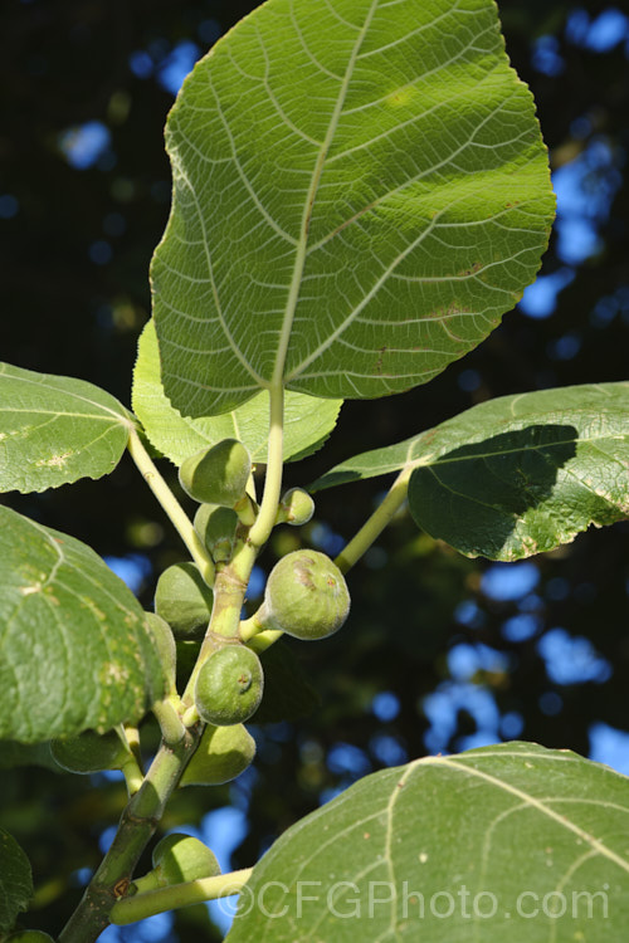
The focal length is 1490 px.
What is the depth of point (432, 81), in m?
0.53
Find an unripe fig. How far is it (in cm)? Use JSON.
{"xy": [306, 596], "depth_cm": 54.0}
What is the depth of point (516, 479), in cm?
65.4
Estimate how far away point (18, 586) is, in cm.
47.3
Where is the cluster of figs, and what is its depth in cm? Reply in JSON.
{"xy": [191, 605], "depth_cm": 60.3}
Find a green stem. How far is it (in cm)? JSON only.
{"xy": [272, 470], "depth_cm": 57.3}
